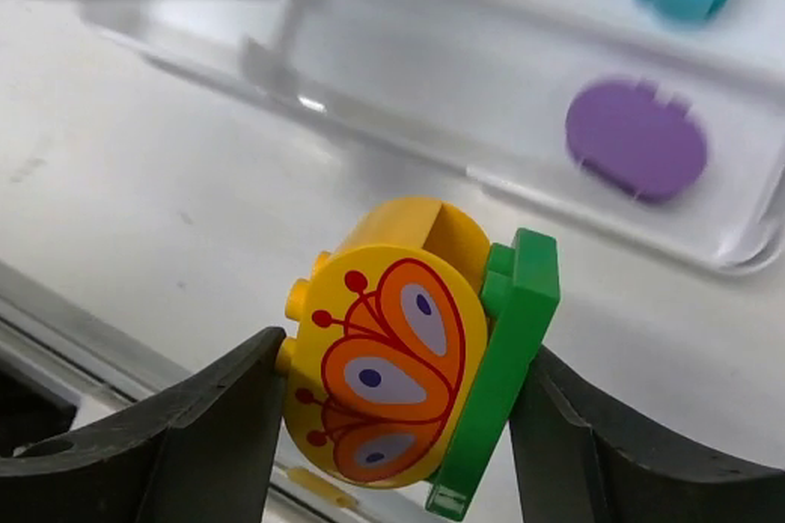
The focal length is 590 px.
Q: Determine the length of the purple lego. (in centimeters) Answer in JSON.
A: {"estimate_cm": 6.3}
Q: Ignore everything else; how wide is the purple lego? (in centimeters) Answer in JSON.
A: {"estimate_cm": 4.0}
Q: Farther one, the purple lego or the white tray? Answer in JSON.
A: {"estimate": "white tray"}
